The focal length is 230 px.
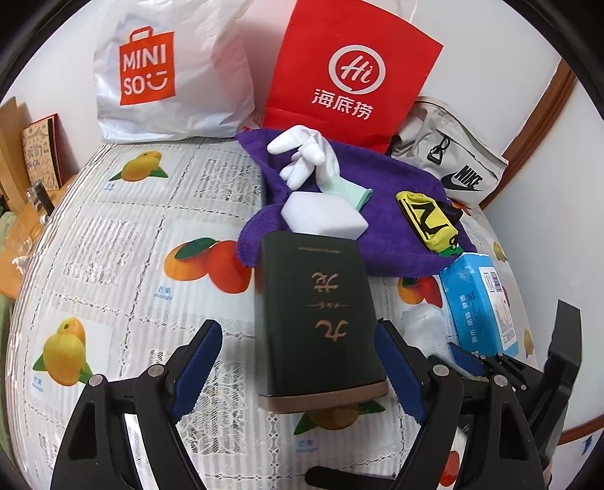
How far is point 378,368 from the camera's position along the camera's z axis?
0.429 feet

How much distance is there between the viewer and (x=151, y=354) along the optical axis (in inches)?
5.71

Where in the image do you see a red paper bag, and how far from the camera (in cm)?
(350, 71), 24.6 cm

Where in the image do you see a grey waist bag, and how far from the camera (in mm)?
(449, 166), 365 mm

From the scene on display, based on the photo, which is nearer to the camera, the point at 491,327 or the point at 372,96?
the point at 491,327

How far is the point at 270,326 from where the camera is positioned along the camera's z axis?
13.1 cm

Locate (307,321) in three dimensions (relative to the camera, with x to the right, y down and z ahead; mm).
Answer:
(5, 36, 135)

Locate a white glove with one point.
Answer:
(305, 158)

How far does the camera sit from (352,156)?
0.34 meters

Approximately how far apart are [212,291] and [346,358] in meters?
0.12

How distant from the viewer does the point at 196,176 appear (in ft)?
0.82

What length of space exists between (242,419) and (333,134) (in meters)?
0.40

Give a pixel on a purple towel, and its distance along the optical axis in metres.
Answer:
[389,241], 0.282 metres

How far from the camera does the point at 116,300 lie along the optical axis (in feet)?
0.51

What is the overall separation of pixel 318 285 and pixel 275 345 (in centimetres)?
4.8

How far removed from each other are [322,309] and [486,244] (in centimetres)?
51.0

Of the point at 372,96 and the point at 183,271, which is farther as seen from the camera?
the point at 372,96

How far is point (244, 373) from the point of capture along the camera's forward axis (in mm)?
162

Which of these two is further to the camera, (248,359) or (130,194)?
(130,194)

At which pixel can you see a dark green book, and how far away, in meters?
(319,320), 0.137 meters

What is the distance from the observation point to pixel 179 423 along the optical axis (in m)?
0.12

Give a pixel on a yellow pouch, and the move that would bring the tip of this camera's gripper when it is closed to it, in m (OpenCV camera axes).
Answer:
(426, 221), offset (0.193, -0.096, 0.176)

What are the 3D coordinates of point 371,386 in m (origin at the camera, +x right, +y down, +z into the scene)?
(0.045, 0.077, 0.124)
